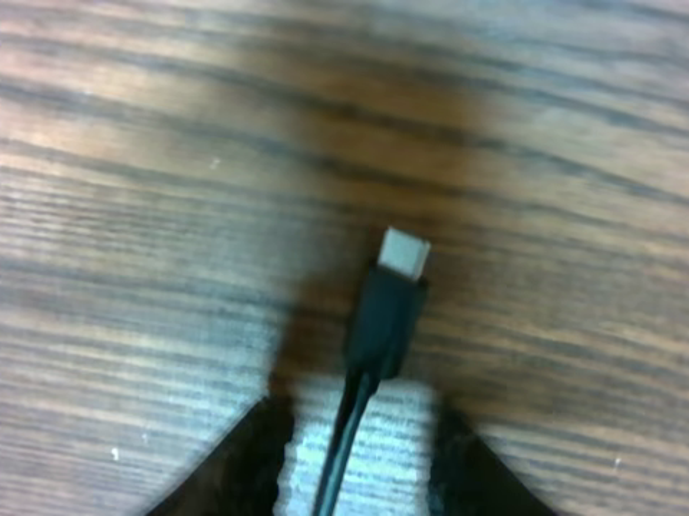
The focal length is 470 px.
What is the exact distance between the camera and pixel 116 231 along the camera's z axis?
0.092m

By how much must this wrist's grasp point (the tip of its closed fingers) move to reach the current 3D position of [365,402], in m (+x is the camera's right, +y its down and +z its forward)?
(0.000, -0.004, 0.003)

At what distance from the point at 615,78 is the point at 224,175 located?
0.070 meters

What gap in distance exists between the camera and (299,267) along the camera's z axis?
91 millimetres

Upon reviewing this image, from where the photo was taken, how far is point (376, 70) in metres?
0.079

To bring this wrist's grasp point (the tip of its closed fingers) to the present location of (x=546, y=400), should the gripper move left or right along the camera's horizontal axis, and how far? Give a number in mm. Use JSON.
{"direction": "right", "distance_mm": 38}

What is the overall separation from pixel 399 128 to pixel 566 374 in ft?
0.195

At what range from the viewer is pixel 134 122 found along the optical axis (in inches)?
3.37

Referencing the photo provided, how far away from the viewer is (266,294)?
9.3 cm

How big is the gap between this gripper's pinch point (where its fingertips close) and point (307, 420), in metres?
0.014

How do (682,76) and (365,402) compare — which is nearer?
(682,76)

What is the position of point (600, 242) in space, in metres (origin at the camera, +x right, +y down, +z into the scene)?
(0.047, -0.003, 0.084)

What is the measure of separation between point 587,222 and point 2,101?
4.30 inches

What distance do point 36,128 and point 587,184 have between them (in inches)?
3.98

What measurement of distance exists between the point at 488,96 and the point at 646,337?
5.6 cm

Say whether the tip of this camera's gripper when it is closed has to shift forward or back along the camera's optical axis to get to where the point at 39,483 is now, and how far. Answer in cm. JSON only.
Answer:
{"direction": "forward", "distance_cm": 1.9}

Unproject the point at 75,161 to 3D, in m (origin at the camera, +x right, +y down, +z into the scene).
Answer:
(-0.050, -0.018, 0.089)

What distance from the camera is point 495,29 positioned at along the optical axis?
7.5 centimetres

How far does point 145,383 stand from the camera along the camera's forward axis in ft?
0.335

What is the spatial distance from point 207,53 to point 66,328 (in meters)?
0.064

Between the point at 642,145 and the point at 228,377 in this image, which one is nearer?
the point at 642,145

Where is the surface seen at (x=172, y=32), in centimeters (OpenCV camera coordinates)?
(-2.9, -3.9, 8.0)

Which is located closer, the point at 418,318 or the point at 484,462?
the point at 484,462

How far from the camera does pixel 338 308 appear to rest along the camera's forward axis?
9.3 cm

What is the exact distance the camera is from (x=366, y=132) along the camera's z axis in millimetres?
82
